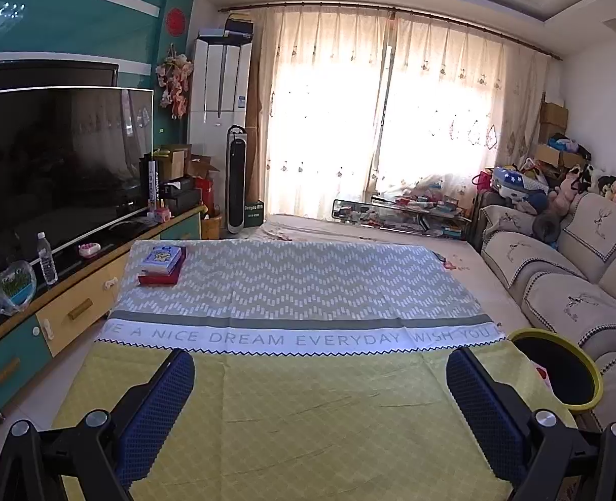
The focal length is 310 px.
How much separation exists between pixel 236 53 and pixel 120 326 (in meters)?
2.705

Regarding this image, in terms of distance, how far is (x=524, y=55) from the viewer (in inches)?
82.25

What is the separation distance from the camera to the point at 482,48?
2.205m

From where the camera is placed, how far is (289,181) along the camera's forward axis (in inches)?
120.28

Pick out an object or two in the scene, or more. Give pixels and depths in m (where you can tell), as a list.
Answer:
- TV (51, 172)
- low cabinet (66, 319): 1.111 m
- yellow tablecloth (299, 440): 0.246 m
- water bottle (47, 258)

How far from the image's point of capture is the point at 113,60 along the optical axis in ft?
5.106

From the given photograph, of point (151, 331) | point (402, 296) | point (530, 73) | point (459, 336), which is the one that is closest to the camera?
point (151, 331)

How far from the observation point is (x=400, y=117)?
2664 millimetres

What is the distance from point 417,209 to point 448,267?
0.857m

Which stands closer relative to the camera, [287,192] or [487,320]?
[487,320]

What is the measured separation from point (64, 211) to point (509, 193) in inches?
121.38

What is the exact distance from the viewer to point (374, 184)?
294.7 cm

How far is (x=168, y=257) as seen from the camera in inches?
20.01

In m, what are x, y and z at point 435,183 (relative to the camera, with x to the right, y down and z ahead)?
(1.234, -0.667, 2.827)

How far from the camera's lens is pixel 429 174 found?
110.49 inches

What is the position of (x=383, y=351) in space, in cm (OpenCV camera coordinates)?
(9.6, 12.9, 37.6)

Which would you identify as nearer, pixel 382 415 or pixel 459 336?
pixel 382 415

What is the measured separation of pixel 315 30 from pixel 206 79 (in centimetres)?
116.2
